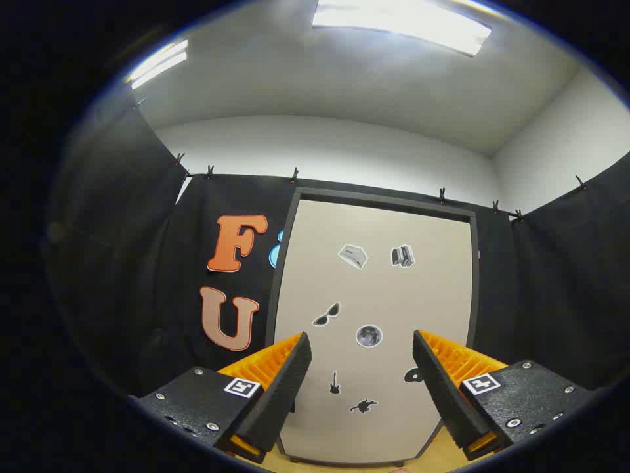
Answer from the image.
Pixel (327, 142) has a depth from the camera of 1.40 m.
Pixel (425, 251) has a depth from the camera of 0.31 m.
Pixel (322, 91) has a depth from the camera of 1.30 m.
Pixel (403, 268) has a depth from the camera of 0.31 m.
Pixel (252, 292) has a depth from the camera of 0.83 m.
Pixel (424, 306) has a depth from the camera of 0.28 m.
